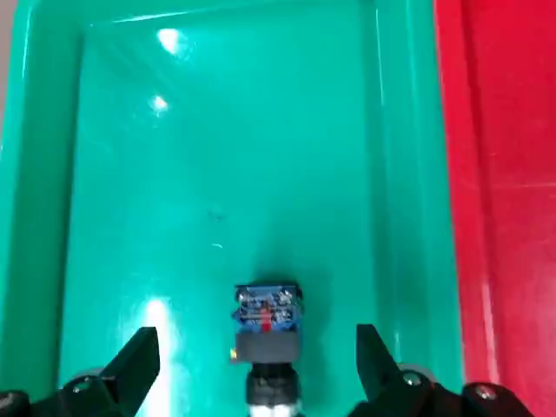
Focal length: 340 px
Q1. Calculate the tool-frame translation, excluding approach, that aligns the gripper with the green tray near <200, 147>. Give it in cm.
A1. 4.4 centimetres to the left / 8.8 centimetres up

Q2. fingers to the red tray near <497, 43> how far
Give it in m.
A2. 0.216 metres

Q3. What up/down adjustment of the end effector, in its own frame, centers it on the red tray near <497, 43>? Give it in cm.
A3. 15.0 centimetres up

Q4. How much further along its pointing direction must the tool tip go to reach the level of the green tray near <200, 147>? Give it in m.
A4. 0.077 metres

